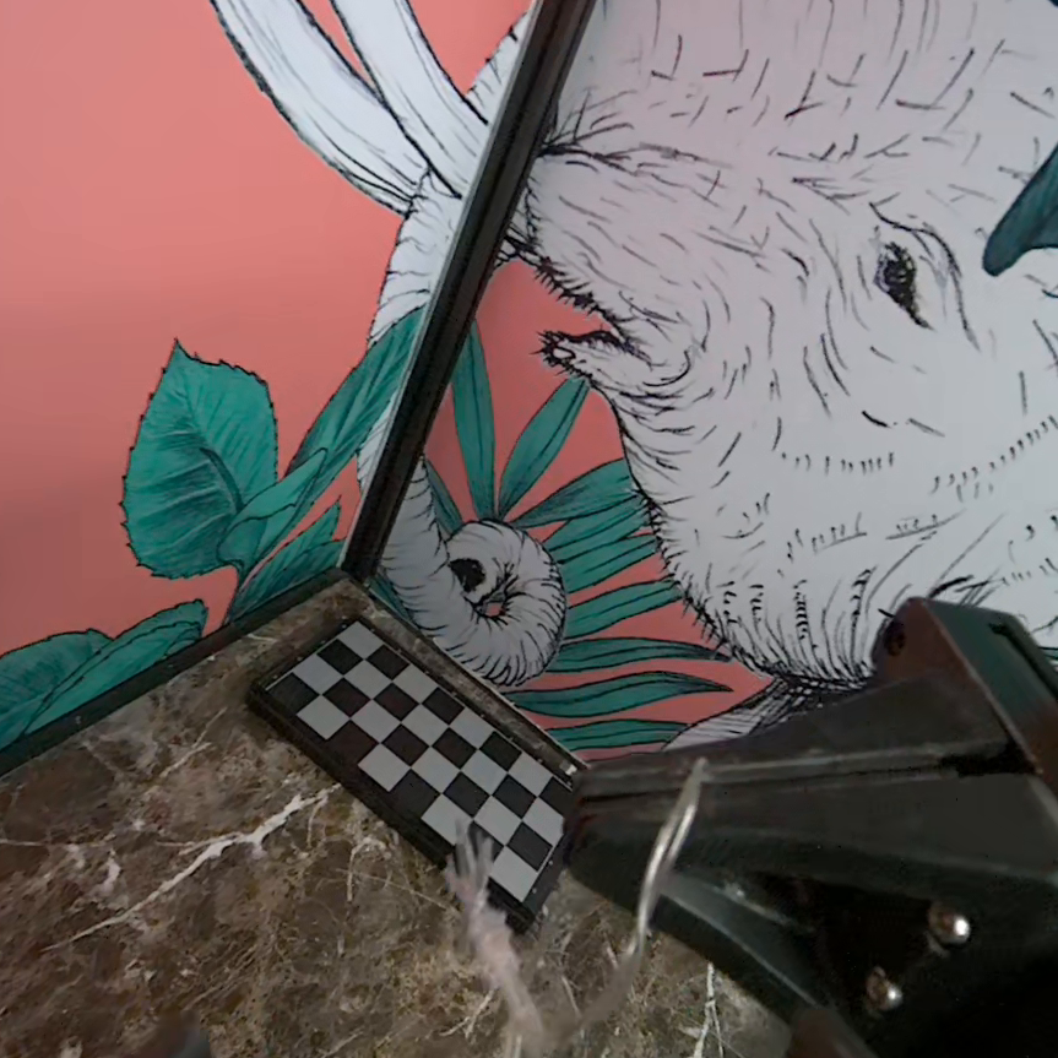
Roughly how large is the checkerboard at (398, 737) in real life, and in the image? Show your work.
Physical size ~ 27.1 cm
Edge pixels: (299, 658), (558, 865)
Size in pixels = sqrt((558 - 299)**2 + (865 - 658)**2) = 332 px
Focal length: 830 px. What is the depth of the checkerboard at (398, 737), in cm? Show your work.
Distance from the camera = focal length * physical size / size in pixels = 830 * 27.1 / 332 = 67.8 cm
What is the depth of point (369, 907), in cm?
59.8
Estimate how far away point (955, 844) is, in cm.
13.5
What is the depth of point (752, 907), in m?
0.16
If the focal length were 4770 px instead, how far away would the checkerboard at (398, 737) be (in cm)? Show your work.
Distance from the camera = focal length * physical size / size in pixels = 4770 * 27.1 / 332 = 389.4 cm
